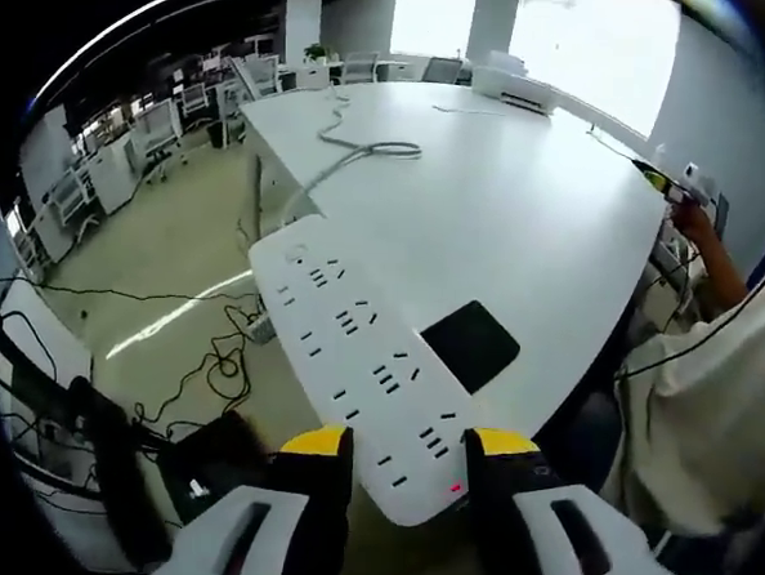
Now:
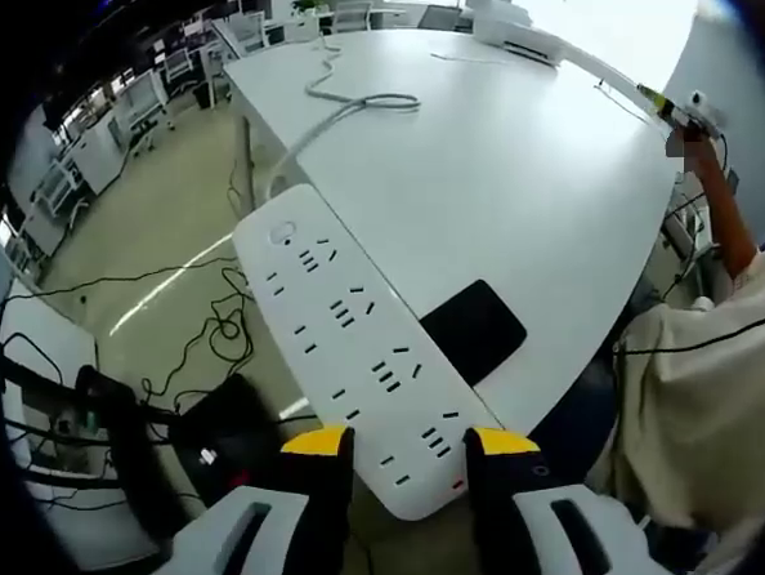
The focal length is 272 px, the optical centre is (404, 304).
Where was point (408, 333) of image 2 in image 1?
[408, 341]
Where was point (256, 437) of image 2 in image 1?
[249, 474]
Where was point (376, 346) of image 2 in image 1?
[377, 351]
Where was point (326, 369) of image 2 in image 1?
[329, 370]
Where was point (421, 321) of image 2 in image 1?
[421, 334]
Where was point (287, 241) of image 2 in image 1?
[299, 261]
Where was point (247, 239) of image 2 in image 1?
[262, 257]
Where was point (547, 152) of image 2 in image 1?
[538, 193]
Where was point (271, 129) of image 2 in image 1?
[284, 165]
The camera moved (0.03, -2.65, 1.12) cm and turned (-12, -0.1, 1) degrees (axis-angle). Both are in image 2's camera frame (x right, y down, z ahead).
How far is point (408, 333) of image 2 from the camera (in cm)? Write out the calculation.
Same point in image 1: (408, 341)
Lens distortion: small
Without the rotation = (408, 341) rotated by (12, 0.1, -1) degrees = (409, 284)
Disparity in y = 284 - 333 = -49 px
Pixels from centre = 284 - 304 = -20 px
Depth = (focal length * move down - pixels from centre * move ahead) / disparity = (272 * (-2.65) - (-20) * 1.12) / (-49) = (-720.8 - (-22.4)) / (-49) = -698.4 / (-49) = 14.3 cm
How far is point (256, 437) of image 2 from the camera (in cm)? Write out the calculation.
Same point in image 1: (249, 474)
Lens distortion: too large to triangulate
Estimated depth ~ 70.0 cm
